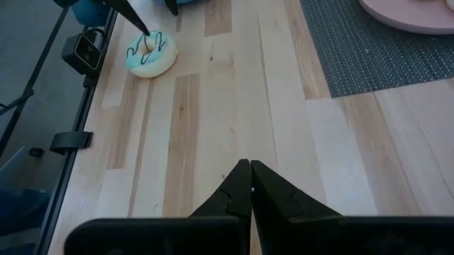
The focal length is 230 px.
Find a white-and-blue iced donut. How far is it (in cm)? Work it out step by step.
Position in the image: (152, 52)
Opposite edges: (132, 72), (169, 36)
Apparent span = √((169 − 132)² + (72 − 36)²) = 52 px
Real span ≈ 7.8 cm
Depth = focal length × real span ÷ apparent span = 230 × 7.8 ÷ 52 = 34.5 cm
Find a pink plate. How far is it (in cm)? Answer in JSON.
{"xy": [416, 16], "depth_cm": 29.6}
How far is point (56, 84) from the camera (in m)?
1.807
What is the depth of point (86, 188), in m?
0.296
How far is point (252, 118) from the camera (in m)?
0.289
